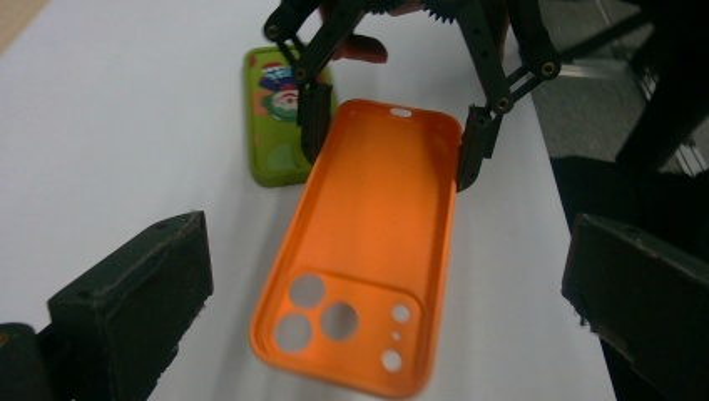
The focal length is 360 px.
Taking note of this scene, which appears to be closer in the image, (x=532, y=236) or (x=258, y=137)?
(x=532, y=236)

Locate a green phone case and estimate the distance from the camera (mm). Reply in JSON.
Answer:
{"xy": [280, 117], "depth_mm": 295}

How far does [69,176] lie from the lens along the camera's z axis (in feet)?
0.894

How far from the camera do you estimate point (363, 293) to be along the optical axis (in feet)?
0.517

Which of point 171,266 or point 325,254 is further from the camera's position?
point 325,254

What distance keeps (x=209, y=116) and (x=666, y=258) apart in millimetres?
312

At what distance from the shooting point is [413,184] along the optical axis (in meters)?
0.188

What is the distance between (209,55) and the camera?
0.347 meters

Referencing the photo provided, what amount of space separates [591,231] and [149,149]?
0.303m

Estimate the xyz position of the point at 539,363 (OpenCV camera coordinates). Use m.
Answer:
(0.111, 0.097, 0.213)

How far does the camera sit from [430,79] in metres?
0.339

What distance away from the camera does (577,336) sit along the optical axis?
222 mm

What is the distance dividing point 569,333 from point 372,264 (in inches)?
5.85

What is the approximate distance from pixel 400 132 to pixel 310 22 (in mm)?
236

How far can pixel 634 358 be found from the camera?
7.0cm

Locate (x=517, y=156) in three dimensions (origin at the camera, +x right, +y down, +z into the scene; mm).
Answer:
(135, -36, 296)

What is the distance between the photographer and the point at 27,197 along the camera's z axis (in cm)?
26.2

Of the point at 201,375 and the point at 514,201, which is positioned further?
the point at 514,201
